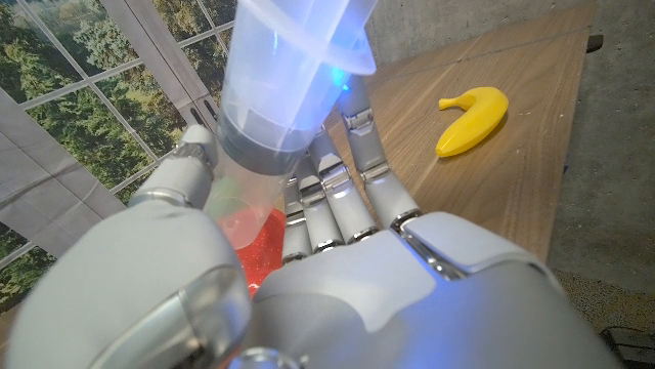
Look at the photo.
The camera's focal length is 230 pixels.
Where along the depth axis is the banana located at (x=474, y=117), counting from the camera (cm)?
27.3
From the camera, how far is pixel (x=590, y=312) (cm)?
75.0
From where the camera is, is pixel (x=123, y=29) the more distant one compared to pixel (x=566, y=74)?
Yep
